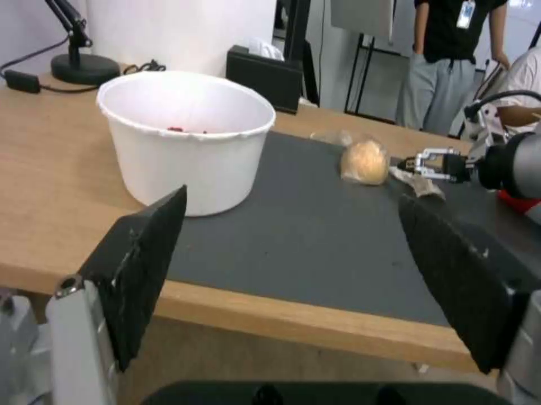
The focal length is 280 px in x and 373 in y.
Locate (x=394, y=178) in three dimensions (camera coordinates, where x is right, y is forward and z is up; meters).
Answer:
(0.244, 0.538, 0.036)

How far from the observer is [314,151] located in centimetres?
56.3

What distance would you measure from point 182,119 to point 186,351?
2.799ft

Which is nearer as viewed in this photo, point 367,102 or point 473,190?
point 473,190

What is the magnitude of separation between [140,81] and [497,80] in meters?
2.414

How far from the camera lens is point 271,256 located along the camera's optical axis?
1.054 feet

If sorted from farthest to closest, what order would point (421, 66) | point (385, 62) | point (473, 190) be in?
point (385, 62), point (421, 66), point (473, 190)

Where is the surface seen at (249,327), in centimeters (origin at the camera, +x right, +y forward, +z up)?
(-2.0, 27.1, -9.4)

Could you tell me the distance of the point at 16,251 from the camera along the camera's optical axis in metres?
0.269

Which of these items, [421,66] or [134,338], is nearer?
[134,338]

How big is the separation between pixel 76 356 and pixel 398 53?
318.6cm

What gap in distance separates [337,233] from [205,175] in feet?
0.607

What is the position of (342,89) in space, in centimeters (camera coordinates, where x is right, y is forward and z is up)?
(79.7, 303.6, 94.1)

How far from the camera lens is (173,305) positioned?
0.877ft

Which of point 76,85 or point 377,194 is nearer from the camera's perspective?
point 377,194

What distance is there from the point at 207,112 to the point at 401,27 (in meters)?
2.832

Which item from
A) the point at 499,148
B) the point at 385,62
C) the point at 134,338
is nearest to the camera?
the point at 134,338

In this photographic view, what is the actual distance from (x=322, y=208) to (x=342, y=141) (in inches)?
10.10

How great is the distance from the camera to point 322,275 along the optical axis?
313 millimetres

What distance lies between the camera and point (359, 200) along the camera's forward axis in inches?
17.76

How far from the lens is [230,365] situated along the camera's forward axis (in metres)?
1.080

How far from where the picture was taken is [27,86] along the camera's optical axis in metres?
0.534

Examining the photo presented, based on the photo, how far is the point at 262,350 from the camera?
1.147 meters
